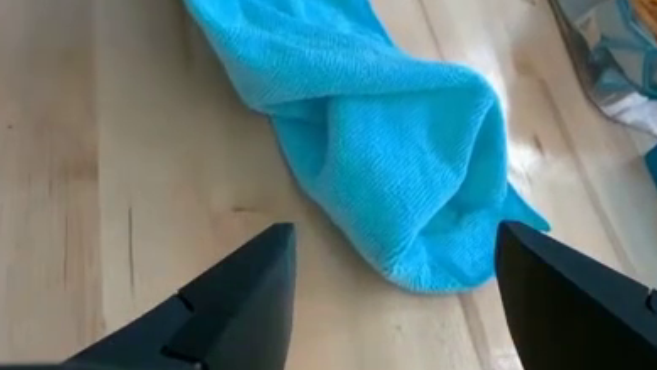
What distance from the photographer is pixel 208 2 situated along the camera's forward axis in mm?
242

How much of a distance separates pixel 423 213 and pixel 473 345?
8.2 cm

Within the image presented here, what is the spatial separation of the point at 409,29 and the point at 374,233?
198 mm

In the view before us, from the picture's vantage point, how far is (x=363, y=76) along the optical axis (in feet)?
0.834

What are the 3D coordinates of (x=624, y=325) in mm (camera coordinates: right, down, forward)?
(35, 17, 64)

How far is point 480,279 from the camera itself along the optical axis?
0.295 meters

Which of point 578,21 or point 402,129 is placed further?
point 578,21

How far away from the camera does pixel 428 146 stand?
266 millimetres

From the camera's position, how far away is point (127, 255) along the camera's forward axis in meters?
0.221

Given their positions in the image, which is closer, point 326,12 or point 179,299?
point 179,299

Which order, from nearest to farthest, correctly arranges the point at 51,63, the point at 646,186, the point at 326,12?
the point at 51,63 → the point at 326,12 → the point at 646,186

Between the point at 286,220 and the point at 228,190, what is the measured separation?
1.21 inches

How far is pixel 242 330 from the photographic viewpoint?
0.072 metres

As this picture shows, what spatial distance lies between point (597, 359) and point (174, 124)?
0.223m

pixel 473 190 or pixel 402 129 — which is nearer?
pixel 402 129

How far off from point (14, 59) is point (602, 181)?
15.85 inches

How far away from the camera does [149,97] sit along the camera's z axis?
260 mm

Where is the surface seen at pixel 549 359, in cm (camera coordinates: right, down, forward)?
(3.4, 2.7, 8.4)

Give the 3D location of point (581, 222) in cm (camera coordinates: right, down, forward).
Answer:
(18.2, 2.7, 38.6)

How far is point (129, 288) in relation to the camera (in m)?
0.217

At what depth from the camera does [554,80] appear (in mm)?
465

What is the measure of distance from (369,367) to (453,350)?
2.05 inches

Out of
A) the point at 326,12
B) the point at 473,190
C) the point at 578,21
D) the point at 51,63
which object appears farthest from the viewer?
the point at 578,21
